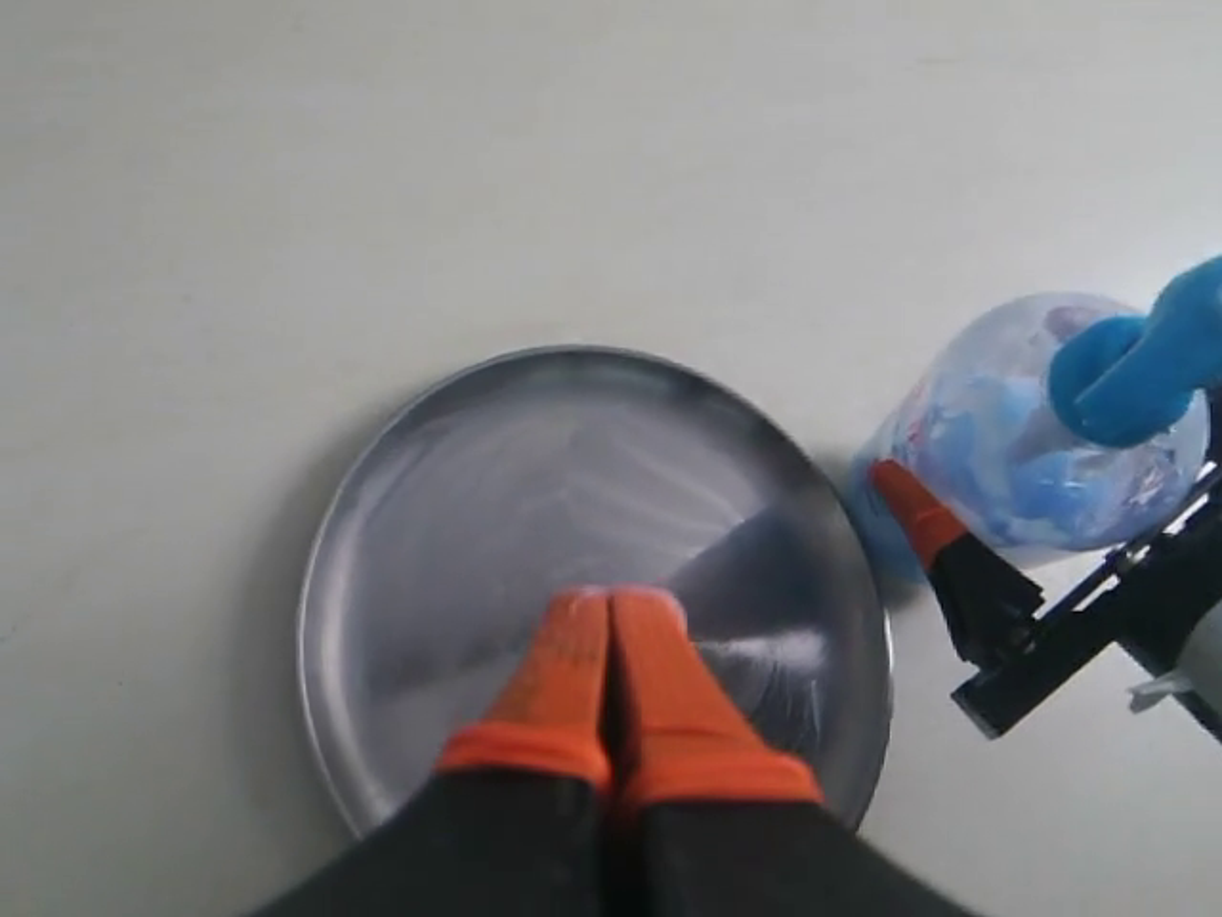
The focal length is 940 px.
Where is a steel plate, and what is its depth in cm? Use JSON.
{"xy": [548, 469], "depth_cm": 43.9}
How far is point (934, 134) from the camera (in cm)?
61.0
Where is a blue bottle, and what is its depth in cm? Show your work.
Location: (1058, 421)
Edge pixels: (1018, 300), (1068, 553)
Apparent span = √((1068 - 1018)² + (553 - 300)²) = 258 px
Physical span ≈ 8.6 cm
Depth = focal length × physical span / apparent span = 940 × 8.6 / 258 = 31.3 cm
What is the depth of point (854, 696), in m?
0.427
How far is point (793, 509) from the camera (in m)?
0.460
